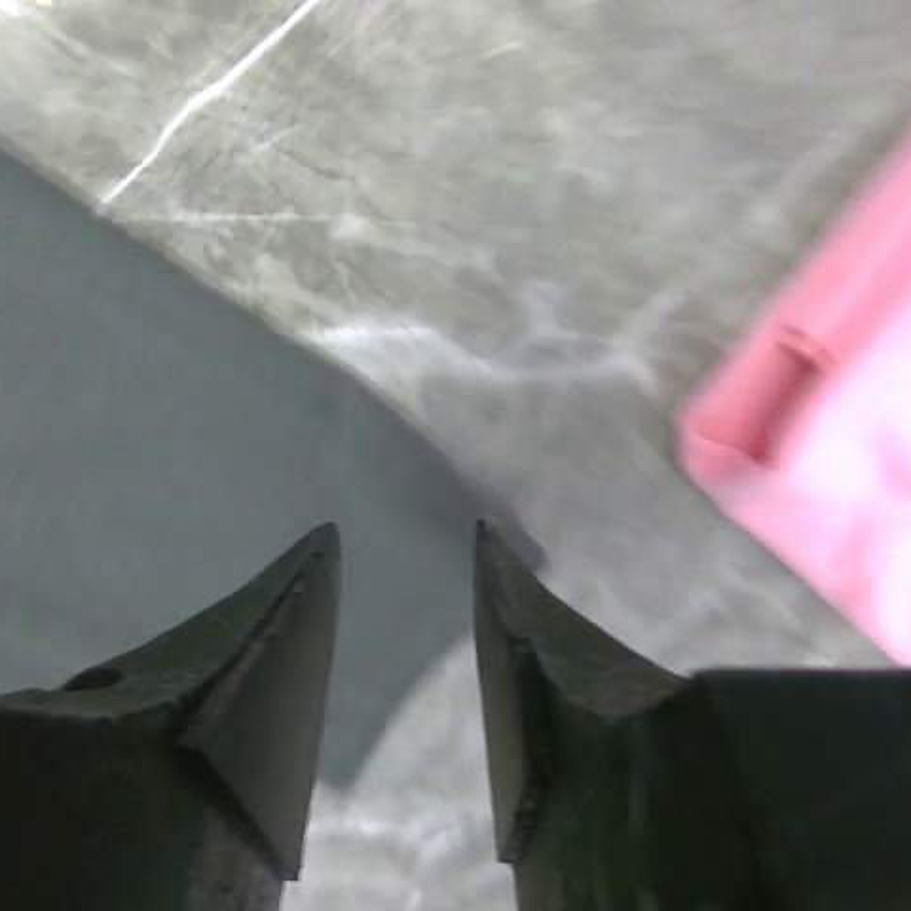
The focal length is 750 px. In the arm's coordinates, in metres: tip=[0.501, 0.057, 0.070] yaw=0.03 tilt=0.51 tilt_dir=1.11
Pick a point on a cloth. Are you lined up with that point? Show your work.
Cloth: pixel (856, 435)
Going straight down, the gripper lands at: (354, 426)
Gap right in the picture ~ 0.141 m
Gap up in the picture ~ -0.006 m
Picture right, in the arm's axes = (cos(yaw), sin(yaw)) = (cos(0.03), sin(0.03)) = (1.000, 0.030)
Picture up, in the arm's axes = (-sin(yaw), cos(yaw)) = (-0.030, 1.000)
Move = gap right * picture right + gap up * picture up = 0.141 * (1.000, 0.030) + (-0.006) * (-0.030, 1.000) = (0.141, -0.002) m
Target = tip + move = (0.501, 0.057) + (0.141, -0.002) = (0.642, 0.055) m
Length of the move = sqrt(0.141**2 + (-0.002)**2) = 0.141 m
Lined up (within 0.02 m)? 0.141 >= 0.02, so no
